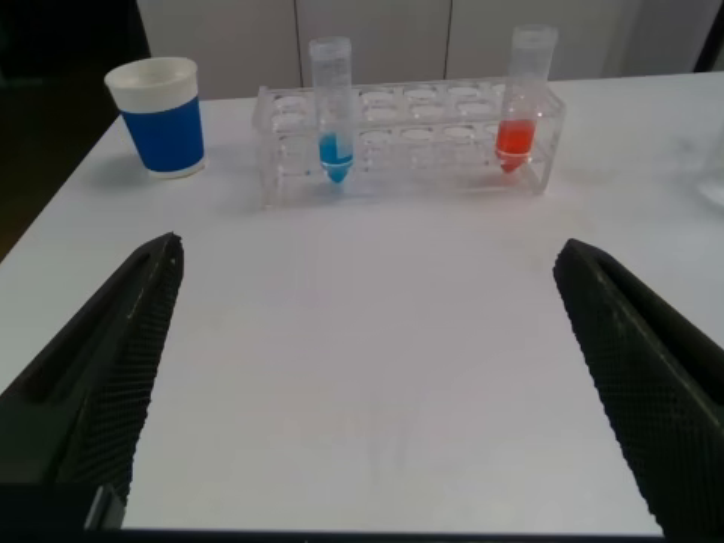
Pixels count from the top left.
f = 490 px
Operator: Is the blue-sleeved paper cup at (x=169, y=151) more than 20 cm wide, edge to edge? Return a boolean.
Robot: False
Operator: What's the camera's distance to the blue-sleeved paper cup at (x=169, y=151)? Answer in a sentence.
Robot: From the viewpoint of this photo, the blue-sleeved paper cup at (x=169, y=151) is 44.2 cm away.
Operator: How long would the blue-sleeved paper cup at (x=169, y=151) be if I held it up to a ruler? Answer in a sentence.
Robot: Judging from the image, the blue-sleeved paper cup at (x=169, y=151) is about 10.6 cm long.
